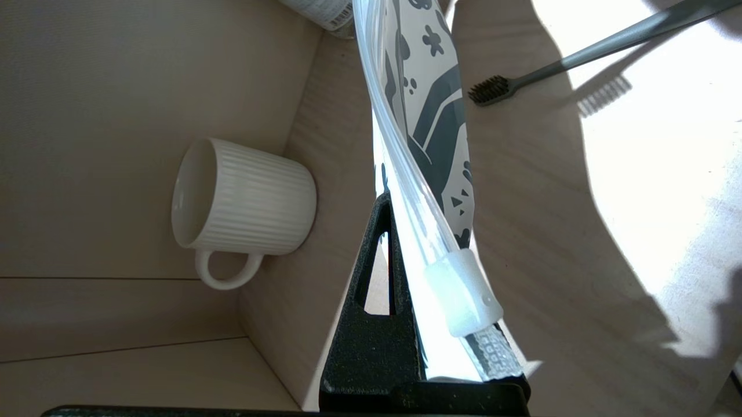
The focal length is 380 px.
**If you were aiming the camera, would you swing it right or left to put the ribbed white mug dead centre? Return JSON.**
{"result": "left"}

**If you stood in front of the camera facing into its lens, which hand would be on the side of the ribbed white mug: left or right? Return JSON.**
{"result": "right"}

